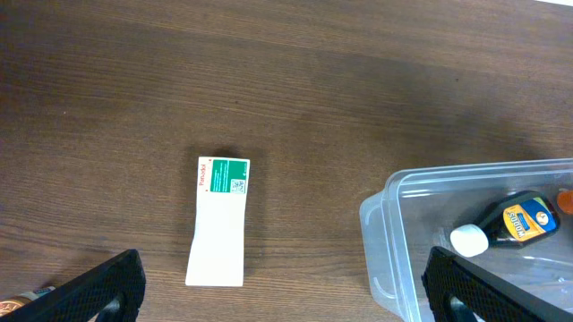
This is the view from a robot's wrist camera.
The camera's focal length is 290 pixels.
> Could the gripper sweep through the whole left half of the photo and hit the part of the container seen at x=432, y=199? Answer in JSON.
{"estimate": "no"}
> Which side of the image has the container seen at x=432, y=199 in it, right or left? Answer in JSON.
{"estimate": "right"}
